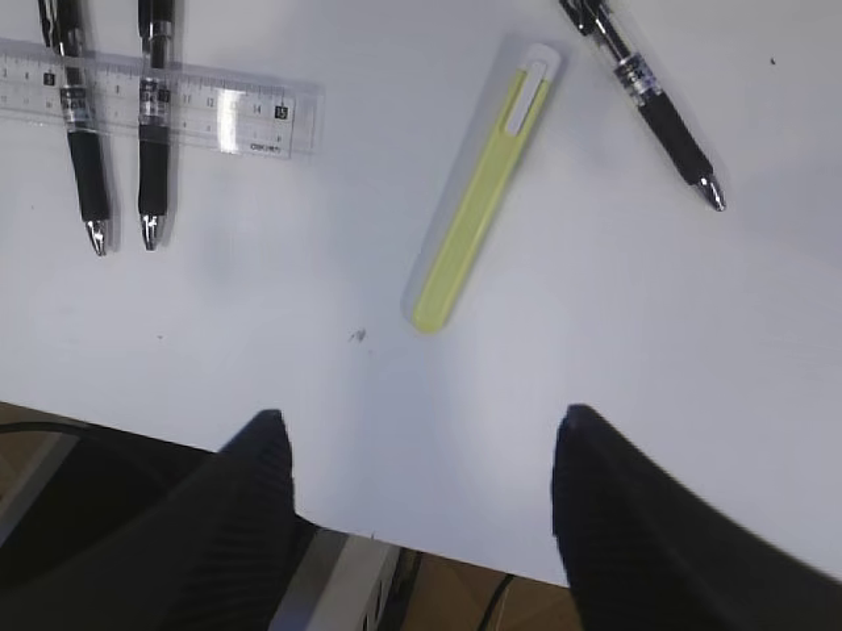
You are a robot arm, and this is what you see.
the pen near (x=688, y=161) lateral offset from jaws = right by 0.112 m
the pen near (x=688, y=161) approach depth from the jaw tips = 0.156 m
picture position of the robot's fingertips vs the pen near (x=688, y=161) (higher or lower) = lower
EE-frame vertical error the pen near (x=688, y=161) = up by 0.013 m
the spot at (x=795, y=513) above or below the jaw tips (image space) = below
